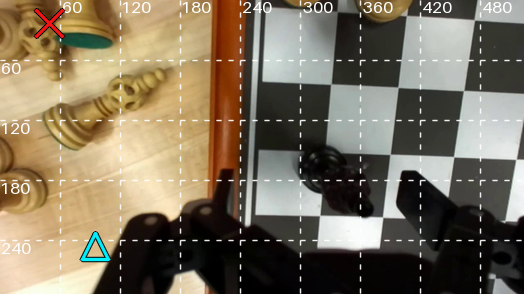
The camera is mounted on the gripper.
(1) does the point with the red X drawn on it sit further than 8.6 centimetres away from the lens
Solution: Yes
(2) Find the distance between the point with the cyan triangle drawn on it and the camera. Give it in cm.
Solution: 20.0 centimetres
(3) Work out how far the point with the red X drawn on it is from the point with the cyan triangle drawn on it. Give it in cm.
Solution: 13.9 centimetres
